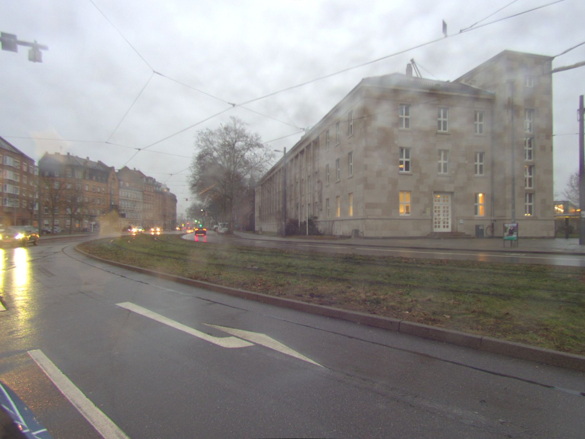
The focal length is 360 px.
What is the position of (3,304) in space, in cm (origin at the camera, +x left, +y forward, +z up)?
(559, 717, -160)

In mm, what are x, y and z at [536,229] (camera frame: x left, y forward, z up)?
(-20765, 30660, -871)

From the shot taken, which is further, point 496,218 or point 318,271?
point 496,218

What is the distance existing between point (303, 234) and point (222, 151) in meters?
29.9

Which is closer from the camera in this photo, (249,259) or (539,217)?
(249,259)

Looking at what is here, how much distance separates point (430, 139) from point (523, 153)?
8096mm

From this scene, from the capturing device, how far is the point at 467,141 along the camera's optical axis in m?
31.2

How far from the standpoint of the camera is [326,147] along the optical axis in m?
38.9

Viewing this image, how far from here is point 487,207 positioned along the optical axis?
31.5 metres

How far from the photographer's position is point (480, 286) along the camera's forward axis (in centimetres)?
760

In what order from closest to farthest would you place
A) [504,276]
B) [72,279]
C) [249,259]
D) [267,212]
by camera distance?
[504,276] → [72,279] → [249,259] → [267,212]

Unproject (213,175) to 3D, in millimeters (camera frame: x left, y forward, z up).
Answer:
(11107, 51522, 6060)

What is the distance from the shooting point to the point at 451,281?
342 inches

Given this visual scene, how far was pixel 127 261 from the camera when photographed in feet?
48.4

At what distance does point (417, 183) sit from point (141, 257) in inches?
879

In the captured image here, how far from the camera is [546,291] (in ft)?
23.8

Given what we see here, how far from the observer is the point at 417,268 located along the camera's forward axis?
11.5 m

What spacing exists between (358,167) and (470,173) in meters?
9.92

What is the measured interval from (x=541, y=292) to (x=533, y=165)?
29482 millimetres

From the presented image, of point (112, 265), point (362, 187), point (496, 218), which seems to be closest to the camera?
point (112, 265)

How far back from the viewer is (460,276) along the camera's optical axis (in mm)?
9678

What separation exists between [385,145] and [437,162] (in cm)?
496
